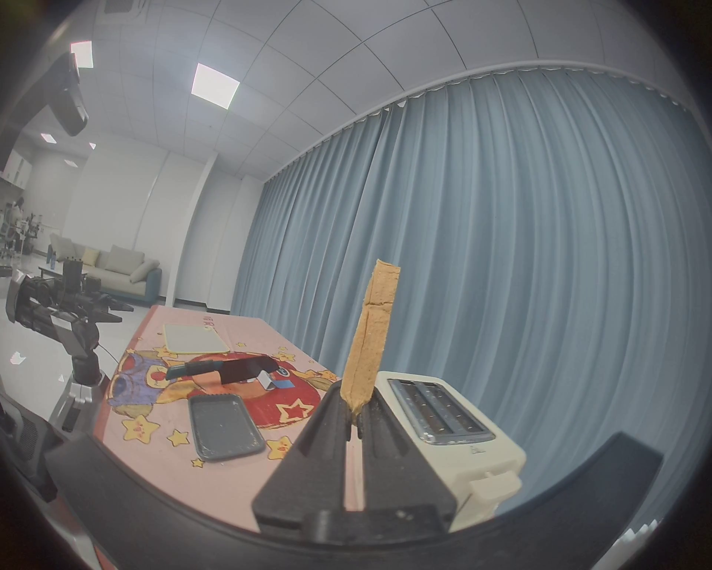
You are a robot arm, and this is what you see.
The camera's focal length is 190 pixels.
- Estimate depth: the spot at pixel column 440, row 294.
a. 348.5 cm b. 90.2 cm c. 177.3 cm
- b
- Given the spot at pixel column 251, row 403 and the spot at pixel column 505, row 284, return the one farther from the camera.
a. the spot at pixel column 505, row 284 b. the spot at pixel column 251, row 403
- a
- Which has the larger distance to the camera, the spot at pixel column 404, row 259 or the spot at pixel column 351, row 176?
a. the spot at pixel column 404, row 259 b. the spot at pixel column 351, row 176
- b
